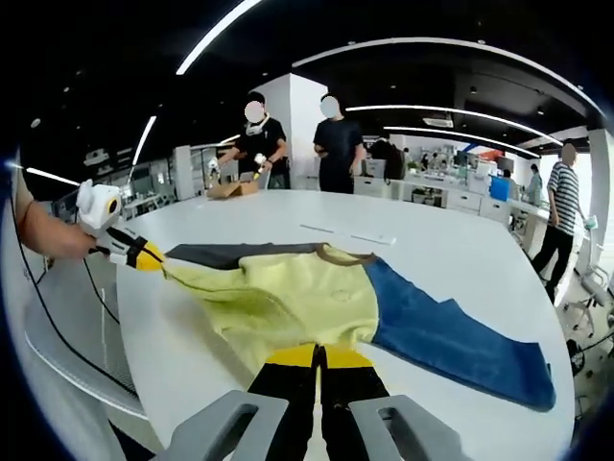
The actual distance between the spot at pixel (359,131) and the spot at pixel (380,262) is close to 1472 millimetres.
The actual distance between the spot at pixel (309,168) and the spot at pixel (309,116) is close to 963 millimetres.
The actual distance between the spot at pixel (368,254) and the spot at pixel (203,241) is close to 485 millimetres.
